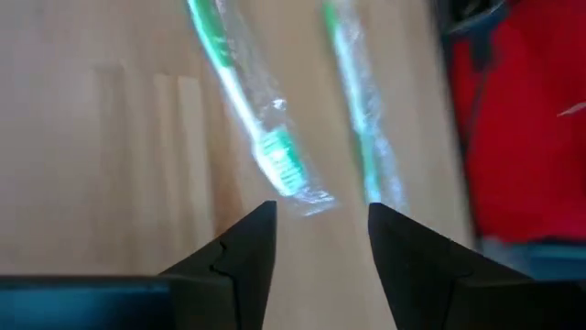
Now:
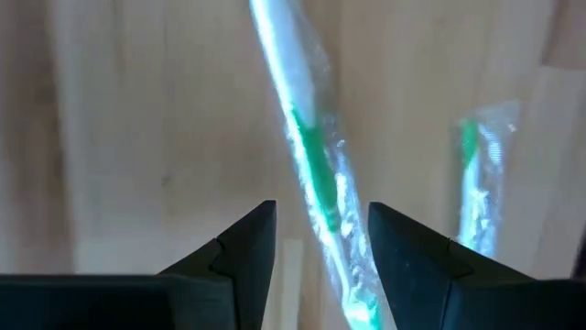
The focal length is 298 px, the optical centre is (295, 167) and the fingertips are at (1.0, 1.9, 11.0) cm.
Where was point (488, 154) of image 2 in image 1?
[349, 27]
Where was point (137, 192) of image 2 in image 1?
out of view
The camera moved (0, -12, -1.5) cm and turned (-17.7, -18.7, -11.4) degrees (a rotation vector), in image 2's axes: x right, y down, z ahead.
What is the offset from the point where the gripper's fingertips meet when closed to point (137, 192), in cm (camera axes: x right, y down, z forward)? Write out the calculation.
In image 1: out of view, so can't triangulate
Estimated depth ≈ 10.3 cm
Right of the camera = (x - centre x) · depth / focal length = (137 - 295) · 10.3 / 298 = -5.5 cm
Down from the camera = (y - centre y) · depth / focal length = (192 - 167) · 10.3 / 298 = 0.9 cm
Offset = (right, down, depth) - fingertips = (-5.5, 0.9, 10.3) - (1.0, 1.9, 11.0) = (-6.5, -1.0, -0.7) cm
Between the fingers? no
